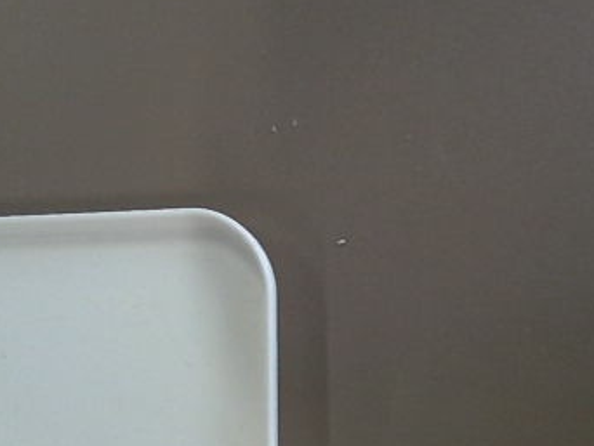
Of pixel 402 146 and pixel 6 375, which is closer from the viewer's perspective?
pixel 402 146

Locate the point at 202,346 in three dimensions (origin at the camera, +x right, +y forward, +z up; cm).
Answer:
(-3.8, 32.6, -5.0)

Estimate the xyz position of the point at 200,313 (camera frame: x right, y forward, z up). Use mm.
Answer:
(-39, 327, -37)

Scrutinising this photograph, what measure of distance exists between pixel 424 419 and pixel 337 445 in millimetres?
36

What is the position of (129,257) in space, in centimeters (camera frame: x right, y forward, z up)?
(-7.0, 34.2, -1.5)

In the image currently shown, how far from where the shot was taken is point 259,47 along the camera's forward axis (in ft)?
1.086

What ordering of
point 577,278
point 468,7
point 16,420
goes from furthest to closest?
point 16,420 → point 468,7 → point 577,278

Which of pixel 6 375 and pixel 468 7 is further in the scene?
pixel 6 375

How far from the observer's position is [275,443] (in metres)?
0.308

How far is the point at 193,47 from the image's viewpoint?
0.342 meters

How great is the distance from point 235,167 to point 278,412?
10.0cm

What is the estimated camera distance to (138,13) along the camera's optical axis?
1.157 ft

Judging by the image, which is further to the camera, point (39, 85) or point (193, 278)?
point (39, 85)

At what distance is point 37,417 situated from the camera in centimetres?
35.0

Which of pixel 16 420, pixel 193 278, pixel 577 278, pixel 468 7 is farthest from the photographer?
pixel 16 420

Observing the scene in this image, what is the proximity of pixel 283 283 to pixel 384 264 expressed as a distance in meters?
0.042

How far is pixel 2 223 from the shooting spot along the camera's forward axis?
365 mm

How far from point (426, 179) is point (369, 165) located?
0.023 metres

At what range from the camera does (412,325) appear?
29.7cm

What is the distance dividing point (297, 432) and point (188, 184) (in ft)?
0.362

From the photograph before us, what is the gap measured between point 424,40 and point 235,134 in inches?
3.28

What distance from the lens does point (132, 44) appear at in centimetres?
35.2

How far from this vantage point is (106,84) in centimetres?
35.5
